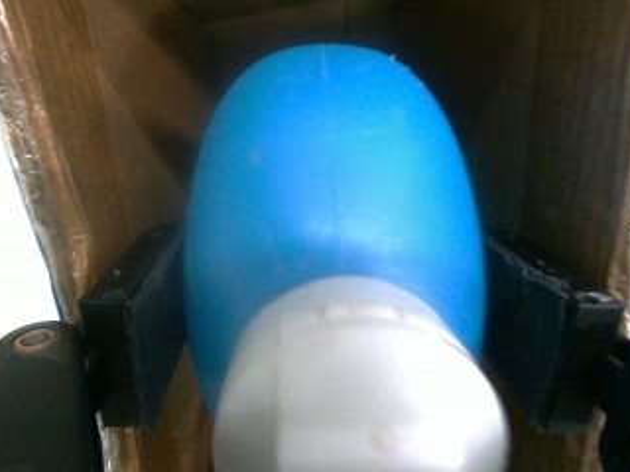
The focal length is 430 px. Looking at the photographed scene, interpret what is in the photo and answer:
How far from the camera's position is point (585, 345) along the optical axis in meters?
0.068

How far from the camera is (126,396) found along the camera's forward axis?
0.215ft

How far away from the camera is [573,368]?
2.72 inches

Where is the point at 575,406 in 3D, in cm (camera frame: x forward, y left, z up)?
(7.2, -4.2, -2.8)

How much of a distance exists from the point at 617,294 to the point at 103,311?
0.255 ft

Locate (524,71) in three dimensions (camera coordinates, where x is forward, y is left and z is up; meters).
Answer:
(0.079, -0.037, 0.029)

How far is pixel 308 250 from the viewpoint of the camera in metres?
0.066

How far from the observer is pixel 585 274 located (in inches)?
2.80

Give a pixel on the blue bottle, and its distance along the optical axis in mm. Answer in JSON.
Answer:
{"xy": [331, 227], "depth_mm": 66}

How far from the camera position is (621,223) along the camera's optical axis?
0.212ft

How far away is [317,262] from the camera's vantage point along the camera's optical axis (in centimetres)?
6.6

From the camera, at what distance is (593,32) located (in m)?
0.065
